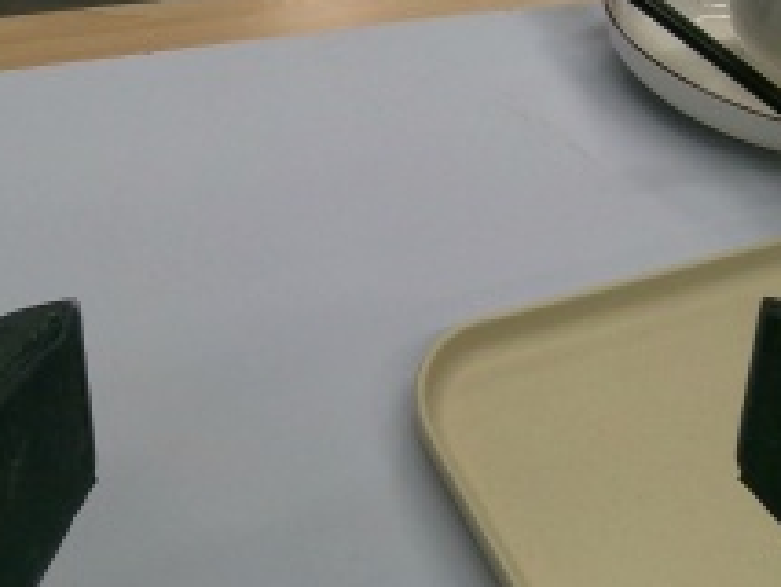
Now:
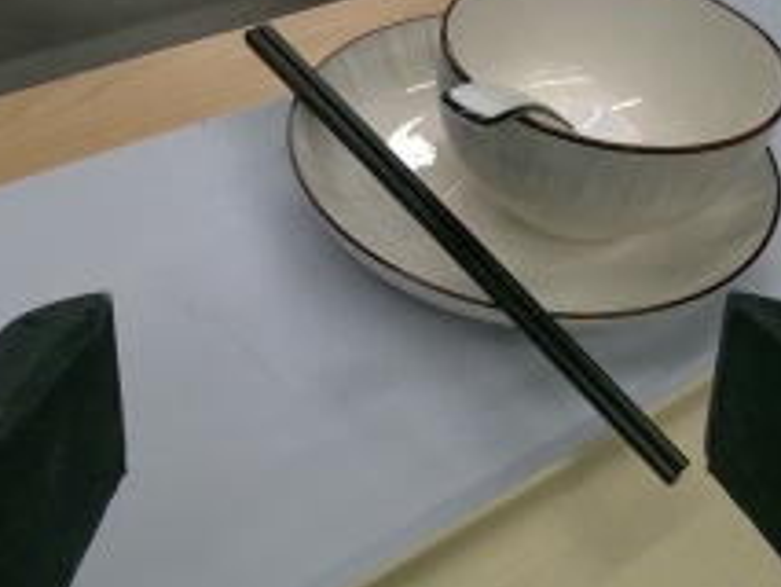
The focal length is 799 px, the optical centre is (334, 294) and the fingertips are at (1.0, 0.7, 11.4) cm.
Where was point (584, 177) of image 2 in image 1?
out of view
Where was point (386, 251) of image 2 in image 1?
[695, 80]
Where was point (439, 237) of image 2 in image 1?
[737, 76]
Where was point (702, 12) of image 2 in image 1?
out of view
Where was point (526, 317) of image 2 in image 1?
out of view
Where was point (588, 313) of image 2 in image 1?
out of view
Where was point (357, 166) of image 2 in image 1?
[665, 33]
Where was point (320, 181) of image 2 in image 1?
[638, 36]
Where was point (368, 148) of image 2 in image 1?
[675, 20]
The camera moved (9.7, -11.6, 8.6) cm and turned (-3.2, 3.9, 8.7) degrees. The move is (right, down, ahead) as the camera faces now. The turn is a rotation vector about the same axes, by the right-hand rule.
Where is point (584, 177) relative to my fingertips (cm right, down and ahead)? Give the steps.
In image 1: out of view, so can't triangulate
Depth ≈ 23.5 cm
Right of the camera = (x − centre x) × depth / focal length = (584 − 334) × 23.5 / 799 = 7.4 cm
Down from the camera = (y − centre y) × depth / focal length = (177 − 294) × 23.5 / 799 = -3.4 cm
From the fingertips = (right, down, depth) − fingertips = (7.4, -3.4, 23.5) − (1.0, 0.7, 11.4) = (6.4, -4.1, 12.1) cm
If I closed now, would that point be between the fingertips? no
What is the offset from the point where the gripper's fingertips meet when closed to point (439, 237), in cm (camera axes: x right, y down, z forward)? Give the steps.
In image 1: (737, 76)
Lens distortion: small
With the camera's turn undone = (737, 76) rotated by (3.2, -3.9, -8.7) degrees = (638, -19)
Shift in y = -19 − 237 = -256 px
Pixels from centre = -19 − 294 = -313 px
Depth = (focal length × move down − pixels from centre × move ahead) / shift = (799 × (-11.6) − (-313) × 8.6) / (-256) = (-9268.4 − (-2691.8)) / (-256) = -6576.6 / (-256) = 25.7 cm
Right of the camera = (x − centre x) × depth / focal length = (439 − 334) × 25.7 / 799 = 3.4 cm
Down from the camera = (y − centre y) × depth / focal length = (237 − 294) × 25.7 / 799 = -1.8 cm
From the fingertips = (right, down, depth) − fingertips = (3.4, -1.8, 25.7) − (1.0, 0.7, 11.4) = (2.4, -2.5, 14.3) cm
If I closed now, would that point be between the fingertips? no
